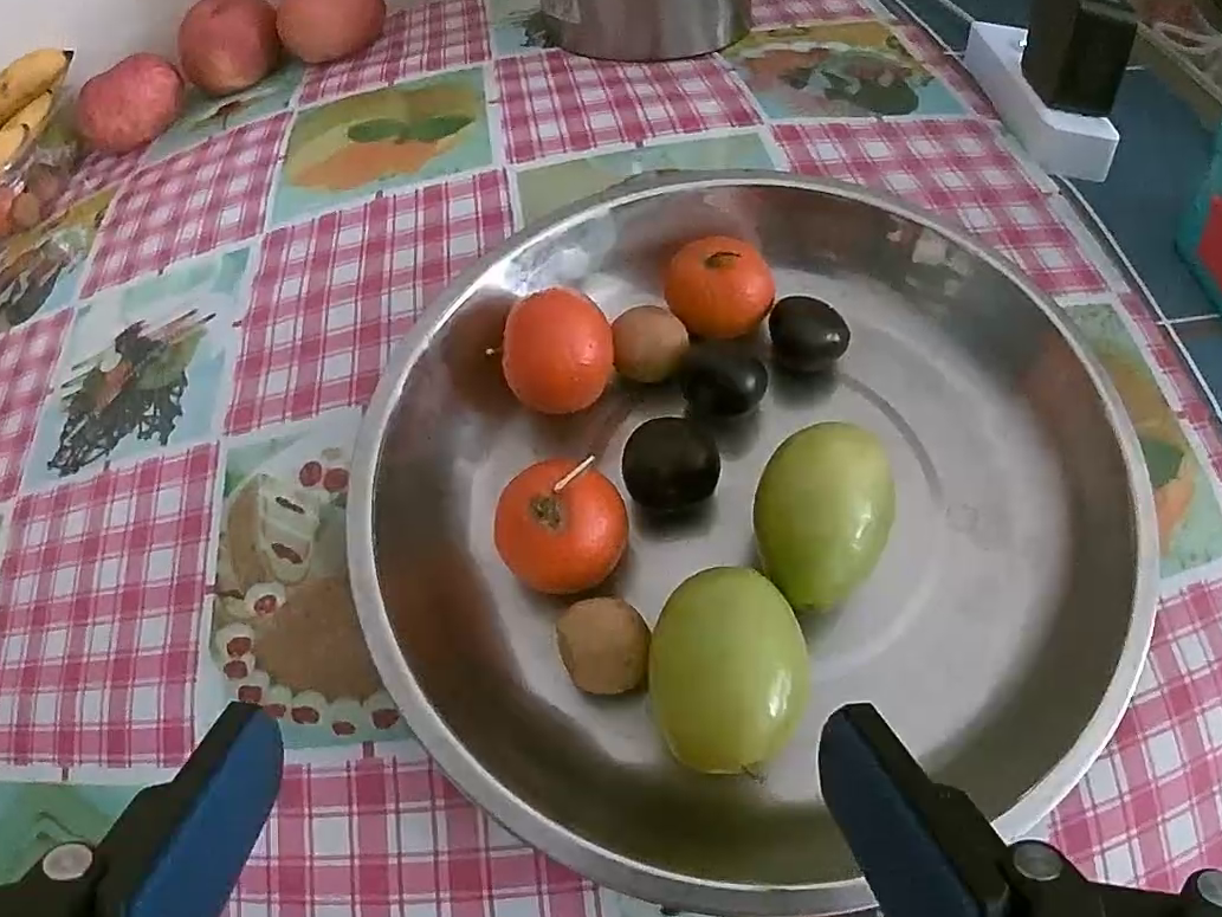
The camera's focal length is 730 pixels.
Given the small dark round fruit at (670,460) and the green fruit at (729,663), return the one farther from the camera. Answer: the small dark round fruit
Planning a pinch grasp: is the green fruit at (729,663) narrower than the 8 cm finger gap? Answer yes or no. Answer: yes
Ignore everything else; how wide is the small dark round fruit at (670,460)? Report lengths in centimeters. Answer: 2.7 cm
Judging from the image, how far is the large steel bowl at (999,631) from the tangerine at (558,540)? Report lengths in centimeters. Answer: 12.8 cm
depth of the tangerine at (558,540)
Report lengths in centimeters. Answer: 18.4 cm
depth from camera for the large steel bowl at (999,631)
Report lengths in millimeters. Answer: 175 mm
